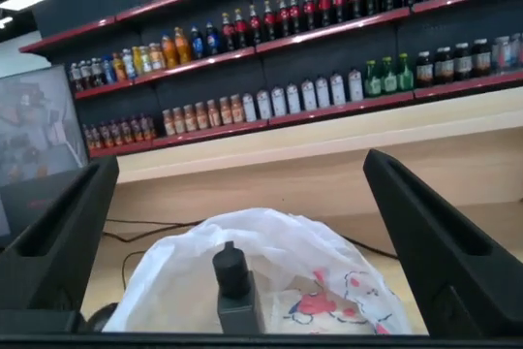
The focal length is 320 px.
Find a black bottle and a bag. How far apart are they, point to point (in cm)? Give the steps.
Black bottle: at (239, 314), depth ≈ 29.3 cm
Bag: at (325, 295), depth ≈ 40.6 cm
Offset across the image ≈ 12.0 cm
Depth offset = 40.6 − 29.3 = 11.3 cm
Distance = √(offset across the image² + depth offset²) = √(12.0² + 11.3²) = 16.5 cm
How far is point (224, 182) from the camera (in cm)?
62.1
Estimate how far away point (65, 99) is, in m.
0.549
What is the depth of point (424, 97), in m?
1.602
